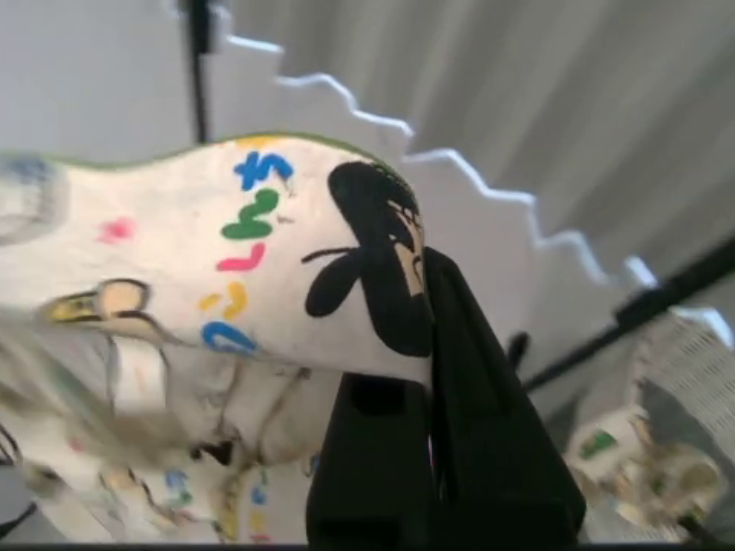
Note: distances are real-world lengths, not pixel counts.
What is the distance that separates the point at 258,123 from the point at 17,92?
561 millimetres

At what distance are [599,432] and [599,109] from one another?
2.577ft

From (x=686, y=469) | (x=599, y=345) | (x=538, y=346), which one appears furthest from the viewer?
(x=538, y=346)

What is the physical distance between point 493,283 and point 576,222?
0.302 meters

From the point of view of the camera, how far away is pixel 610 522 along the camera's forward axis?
591mm

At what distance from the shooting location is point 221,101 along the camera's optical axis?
1305 millimetres

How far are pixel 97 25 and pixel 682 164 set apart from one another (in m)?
1.494

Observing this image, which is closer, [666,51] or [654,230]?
[666,51]

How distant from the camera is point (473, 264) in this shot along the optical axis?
1.236m

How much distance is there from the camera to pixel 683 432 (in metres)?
0.802

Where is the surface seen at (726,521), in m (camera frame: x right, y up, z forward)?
(0.571, -0.391, 0.773)

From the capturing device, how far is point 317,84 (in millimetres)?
1421

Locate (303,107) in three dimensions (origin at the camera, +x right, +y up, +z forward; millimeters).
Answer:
(-175, 463, 1364)

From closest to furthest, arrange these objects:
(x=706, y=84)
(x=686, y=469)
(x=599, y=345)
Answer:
1. (x=686, y=469)
2. (x=599, y=345)
3. (x=706, y=84)

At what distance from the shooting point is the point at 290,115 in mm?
1340

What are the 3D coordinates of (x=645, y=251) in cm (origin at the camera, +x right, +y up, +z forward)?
(72.2, 6.2, 127.6)

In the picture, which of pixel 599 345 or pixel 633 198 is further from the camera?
pixel 633 198

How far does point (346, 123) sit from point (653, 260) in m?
0.904

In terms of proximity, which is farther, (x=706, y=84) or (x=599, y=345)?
(x=706, y=84)

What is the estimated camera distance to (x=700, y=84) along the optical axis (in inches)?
36.97

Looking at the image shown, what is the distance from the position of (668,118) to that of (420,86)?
579 mm

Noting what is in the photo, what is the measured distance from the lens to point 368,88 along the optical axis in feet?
4.438

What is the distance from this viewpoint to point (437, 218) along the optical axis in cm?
127.8
